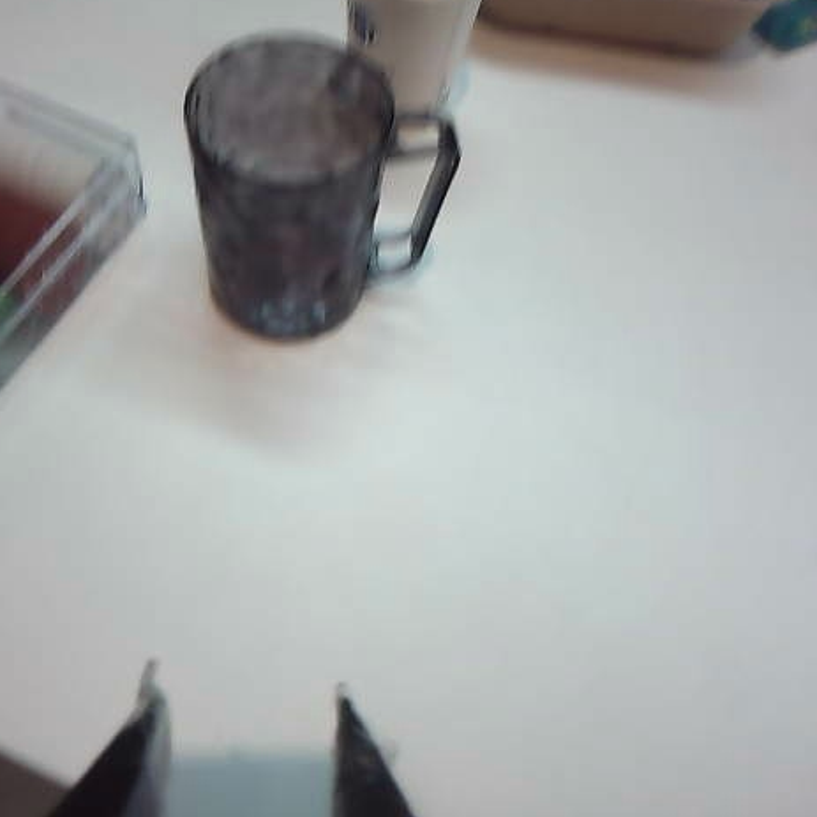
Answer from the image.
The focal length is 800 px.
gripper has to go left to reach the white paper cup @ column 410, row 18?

no

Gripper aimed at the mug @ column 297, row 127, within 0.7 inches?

yes

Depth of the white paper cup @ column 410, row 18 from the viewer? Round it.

14 inches

